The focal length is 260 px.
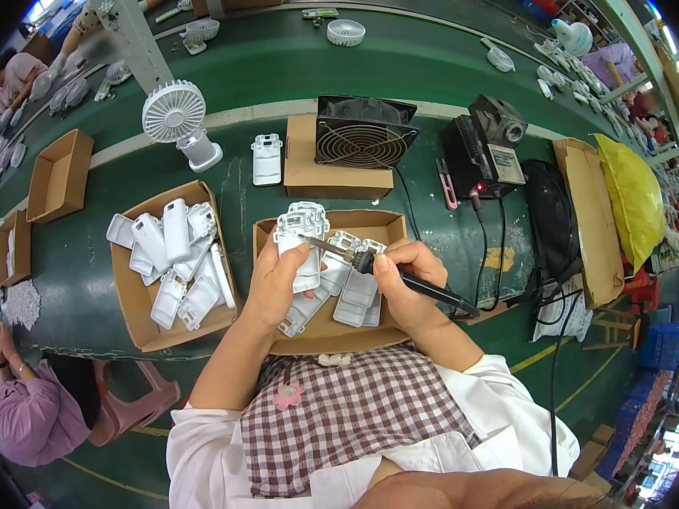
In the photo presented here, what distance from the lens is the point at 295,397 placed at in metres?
0.25

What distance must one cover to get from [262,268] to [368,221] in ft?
0.56

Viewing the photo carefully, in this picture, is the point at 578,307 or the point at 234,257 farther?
the point at 578,307

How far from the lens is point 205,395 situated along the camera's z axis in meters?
0.28

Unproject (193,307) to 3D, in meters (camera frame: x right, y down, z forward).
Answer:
(-0.231, 0.082, 0.363)

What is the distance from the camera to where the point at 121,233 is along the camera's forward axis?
0.31m

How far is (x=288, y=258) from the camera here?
0.27 metres

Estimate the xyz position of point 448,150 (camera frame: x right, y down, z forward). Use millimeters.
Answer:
(214, -207, 455)

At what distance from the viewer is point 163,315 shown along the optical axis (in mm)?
349

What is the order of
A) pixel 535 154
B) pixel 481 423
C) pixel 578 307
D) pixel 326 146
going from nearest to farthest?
1. pixel 481 423
2. pixel 326 146
3. pixel 535 154
4. pixel 578 307

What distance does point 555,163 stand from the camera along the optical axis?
0.52 metres

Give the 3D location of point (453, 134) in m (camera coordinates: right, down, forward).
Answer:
(0.220, -0.235, 0.437)

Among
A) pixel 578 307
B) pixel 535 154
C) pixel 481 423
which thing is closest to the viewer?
pixel 481 423

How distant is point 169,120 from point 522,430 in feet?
1.76

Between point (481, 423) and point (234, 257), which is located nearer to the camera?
point (481, 423)

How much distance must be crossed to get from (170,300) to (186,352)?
0.304 feet

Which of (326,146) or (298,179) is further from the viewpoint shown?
(298,179)

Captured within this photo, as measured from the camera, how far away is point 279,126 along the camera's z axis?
417 mm

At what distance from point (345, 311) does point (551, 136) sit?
31.45 inches

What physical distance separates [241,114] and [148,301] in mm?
375

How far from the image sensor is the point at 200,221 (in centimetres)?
35.1

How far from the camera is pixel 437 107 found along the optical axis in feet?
1.56

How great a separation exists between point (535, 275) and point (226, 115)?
72.5 cm
